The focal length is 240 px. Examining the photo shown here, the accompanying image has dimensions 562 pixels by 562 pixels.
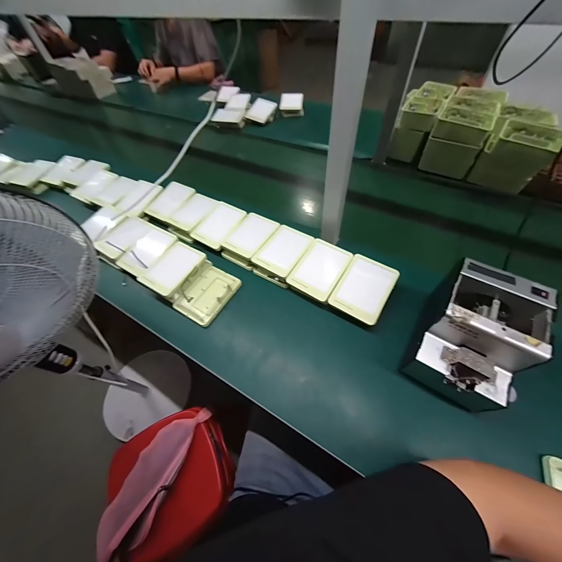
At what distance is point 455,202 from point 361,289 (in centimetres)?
42.8

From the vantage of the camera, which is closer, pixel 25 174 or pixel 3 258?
pixel 3 258

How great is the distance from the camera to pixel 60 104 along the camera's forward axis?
160.4 cm

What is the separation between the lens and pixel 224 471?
0.626m

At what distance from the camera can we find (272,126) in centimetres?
104.1

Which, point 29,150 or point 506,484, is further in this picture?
point 29,150

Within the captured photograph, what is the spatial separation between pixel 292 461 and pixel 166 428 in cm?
33.8

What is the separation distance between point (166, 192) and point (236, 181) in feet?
1.083

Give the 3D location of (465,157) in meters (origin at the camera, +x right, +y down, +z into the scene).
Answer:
(0.549, -0.368, 0.711)

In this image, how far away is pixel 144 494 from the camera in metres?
0.538

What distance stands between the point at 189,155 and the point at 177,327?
2.299ft

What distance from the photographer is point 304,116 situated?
1.073m

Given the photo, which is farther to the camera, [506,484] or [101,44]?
[101,44]

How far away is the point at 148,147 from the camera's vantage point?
131.0 cm

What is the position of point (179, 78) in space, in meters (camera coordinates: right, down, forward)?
(-0.593, -1.181, 1.391)

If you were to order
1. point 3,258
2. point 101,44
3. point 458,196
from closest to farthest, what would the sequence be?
point 3,258
point 458,196
point 101,44

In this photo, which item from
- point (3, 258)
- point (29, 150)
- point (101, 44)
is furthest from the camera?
point (101, 44)

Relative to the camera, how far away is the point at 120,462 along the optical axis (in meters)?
0.617

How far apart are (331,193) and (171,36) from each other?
5.673ft

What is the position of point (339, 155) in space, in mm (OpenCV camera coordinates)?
(105, -226, 431)

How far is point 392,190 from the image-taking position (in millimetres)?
833

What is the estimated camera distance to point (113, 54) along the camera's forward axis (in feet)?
5.607

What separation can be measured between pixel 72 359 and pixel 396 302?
32.71 inches
